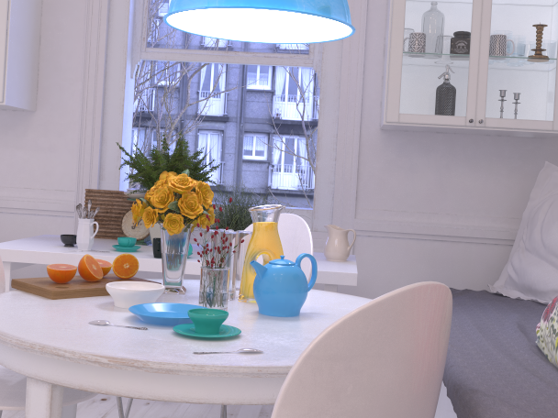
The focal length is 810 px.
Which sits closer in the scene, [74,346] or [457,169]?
[74,346]

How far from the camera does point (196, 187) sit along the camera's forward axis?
2220mm

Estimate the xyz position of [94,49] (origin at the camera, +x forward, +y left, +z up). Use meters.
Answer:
(4.20, 0.96, 0.83)

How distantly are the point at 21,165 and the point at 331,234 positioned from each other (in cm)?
178

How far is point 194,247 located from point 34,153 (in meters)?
1.11

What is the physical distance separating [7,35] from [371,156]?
187 cm

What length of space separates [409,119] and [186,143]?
1.02 meters

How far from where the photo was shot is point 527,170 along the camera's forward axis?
405 centimetres

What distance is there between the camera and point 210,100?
7531 millimetres

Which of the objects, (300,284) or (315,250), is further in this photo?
(315,250)

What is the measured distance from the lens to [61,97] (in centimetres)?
423

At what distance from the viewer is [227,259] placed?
2.22 m

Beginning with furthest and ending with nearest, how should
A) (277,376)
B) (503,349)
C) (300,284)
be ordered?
(503,349), (300,284), (277,376)

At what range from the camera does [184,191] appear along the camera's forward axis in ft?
7.22

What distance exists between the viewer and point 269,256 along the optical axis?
87.4 inches

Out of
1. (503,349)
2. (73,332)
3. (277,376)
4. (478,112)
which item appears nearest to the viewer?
(277,376)

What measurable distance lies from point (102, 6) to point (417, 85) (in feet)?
5.59

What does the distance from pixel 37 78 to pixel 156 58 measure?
0.63 metres

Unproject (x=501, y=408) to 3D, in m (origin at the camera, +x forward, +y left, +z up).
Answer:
(1.87, -0.50, -0.45)

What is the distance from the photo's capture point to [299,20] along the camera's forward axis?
2.61m

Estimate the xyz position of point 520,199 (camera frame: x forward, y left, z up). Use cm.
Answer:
(406, -120, 5)

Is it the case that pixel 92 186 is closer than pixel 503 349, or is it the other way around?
pixel 503 349

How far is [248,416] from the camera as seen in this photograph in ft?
10.8
